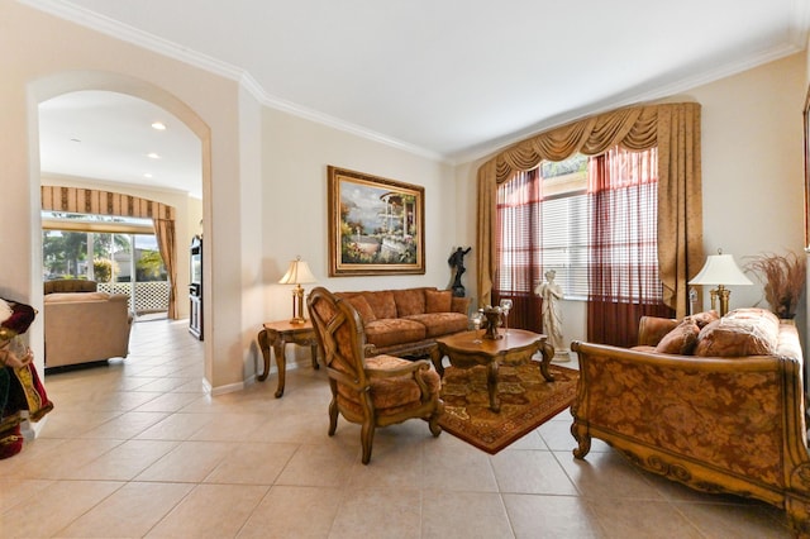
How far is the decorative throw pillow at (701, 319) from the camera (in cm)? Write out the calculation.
Endpoints: (687, 317), (719, 316)
Actual size ≈ 25.4 cm
Size in pixels = √((719 − 687)² + (317 − 316)²) = 32 px
Focal length ≈ 320 px
Depth = focal length × actual size ÷ size in pixels = 320 × 25.4 ÷ 32 = 254.0 cm
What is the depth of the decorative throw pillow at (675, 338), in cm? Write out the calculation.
Endpoints: (657, 352), (695, 321)
Actual size ≈ 27.9 cm
Size in pixels = √((695 − 657)² + (352 − 321)²) = 49 px
Depth = focal length × actual size ÷ size in pixels = 320 × 27.9 ÷ 49 = 182.2 cm
